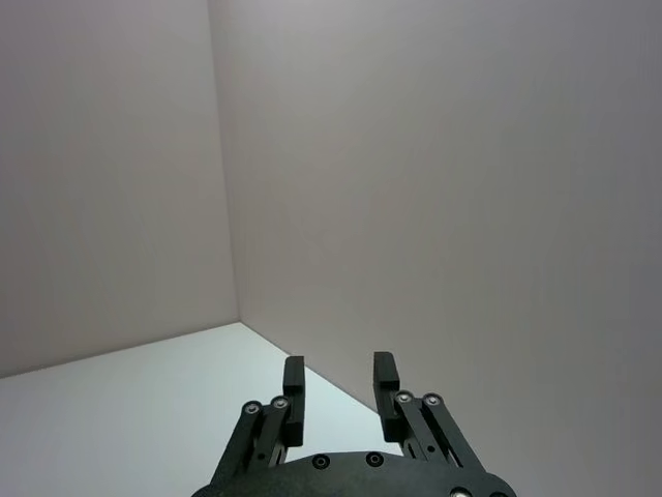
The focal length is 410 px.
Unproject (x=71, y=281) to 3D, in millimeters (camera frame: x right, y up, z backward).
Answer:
(-492, -61, -775)

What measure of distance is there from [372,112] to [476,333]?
0.277 metres

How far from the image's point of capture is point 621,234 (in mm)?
291

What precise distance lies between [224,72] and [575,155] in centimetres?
69.6

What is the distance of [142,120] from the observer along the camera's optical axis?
2.624 feet

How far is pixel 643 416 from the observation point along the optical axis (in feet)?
0.980

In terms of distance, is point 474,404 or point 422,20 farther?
point 474,404

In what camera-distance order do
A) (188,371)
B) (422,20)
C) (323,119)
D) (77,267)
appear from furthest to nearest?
(77,267) → (188,371) → (323,119) → (422,20)

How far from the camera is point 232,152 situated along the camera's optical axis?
2.777ft

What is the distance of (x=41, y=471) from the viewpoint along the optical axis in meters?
0.506

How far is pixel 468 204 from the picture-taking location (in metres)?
0.397

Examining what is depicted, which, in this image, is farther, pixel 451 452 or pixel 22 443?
pixel 22 443

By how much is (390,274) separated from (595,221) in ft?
0.811

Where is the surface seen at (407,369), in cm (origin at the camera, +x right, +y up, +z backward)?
(9.9, -15.2, -51.4)

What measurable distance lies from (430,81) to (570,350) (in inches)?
11.06

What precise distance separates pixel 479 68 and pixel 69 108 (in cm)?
72.0

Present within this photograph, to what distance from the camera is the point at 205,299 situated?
0.913 meters

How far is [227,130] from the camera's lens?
84.7 centimetres

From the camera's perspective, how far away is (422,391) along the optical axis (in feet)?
1.632

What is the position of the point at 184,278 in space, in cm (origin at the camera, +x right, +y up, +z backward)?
(-31.2, -6.3, -88.3)

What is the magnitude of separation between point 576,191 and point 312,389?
473mm

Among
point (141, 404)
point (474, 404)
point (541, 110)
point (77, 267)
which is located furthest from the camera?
point (77, 267)

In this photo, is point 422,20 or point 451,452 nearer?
point 451,452
